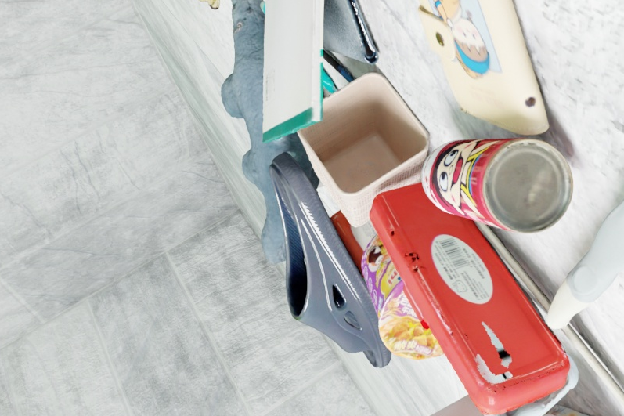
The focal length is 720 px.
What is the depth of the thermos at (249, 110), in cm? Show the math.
Edges: (237, 68), (315, 187)
Actual size across the view: about 19.2 cm
Size in the image = sqrt((315 - 237)^2 + (187 - 68)^2) = 142 px
Depth = focal length * actual size / size in the image = 720 * 19.2 / 142 = 97.4 cm
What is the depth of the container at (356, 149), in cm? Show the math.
Edges: (345, 86), (418, 182)
Actual size across the view: about 10.9 cm
Size in the image = sqrt((418 - 345)^2 + (182 - 86)^2) = 121 px
Depth = focal length * actual size / size in the image = 720 * 10.9 / 121 = 64.9 cm
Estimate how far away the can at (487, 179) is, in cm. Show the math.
Edges: (422, 184), (572, 184)
Actual size across the view: about 9.6 cm
Size in the image = 572 - 422 = 150 px
Depth = focal length * actual size / size in the image = 720 * 9.6 / 150 = 46.1 cm
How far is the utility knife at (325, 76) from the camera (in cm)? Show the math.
Edges: (265, 1), (330, 94)
Actual size across the view: about 12.6 cm
Size in the image = sqrt((330 - 265)^2 + (94 - 1)^2) = 113 px
Depth = focal length * actual size / size in the image = 720 * 12.6 / 113 = 80.3 cm
